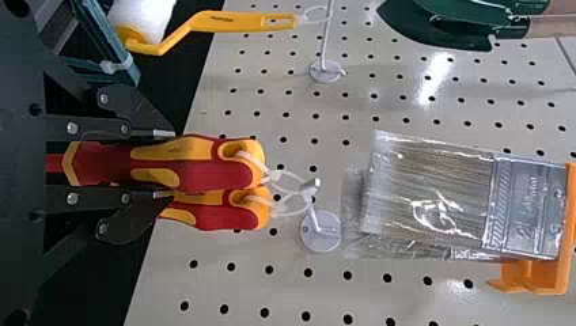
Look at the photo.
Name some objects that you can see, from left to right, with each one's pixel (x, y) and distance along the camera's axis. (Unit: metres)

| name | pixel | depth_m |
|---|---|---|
| yellow paint roller | [140, 25] | 0.243 |
| white pegboard hook | [319, 231] | 0.226 |
| white pegboard hook | [324, 69] | 0.313 |
| green garden trowel | [463, 25] | 0.226 |

